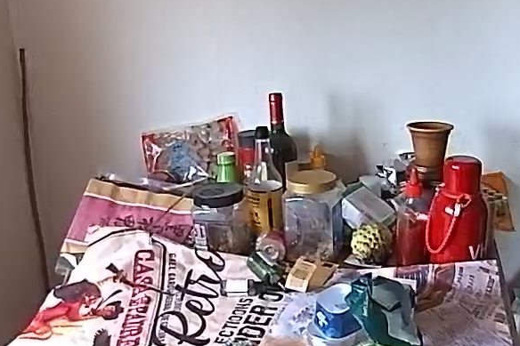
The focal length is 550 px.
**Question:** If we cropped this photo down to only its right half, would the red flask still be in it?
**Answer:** Yes.

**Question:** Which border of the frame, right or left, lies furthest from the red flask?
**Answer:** Left.

